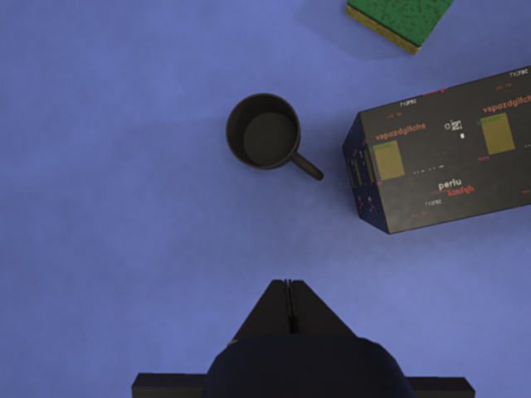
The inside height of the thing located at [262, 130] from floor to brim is 57 mm.
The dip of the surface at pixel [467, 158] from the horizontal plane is 0 deg.
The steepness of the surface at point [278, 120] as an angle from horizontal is 0 deg.
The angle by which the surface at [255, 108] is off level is 85 deg.
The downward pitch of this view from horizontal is 81 deg.
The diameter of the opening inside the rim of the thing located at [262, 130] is 71 mm.
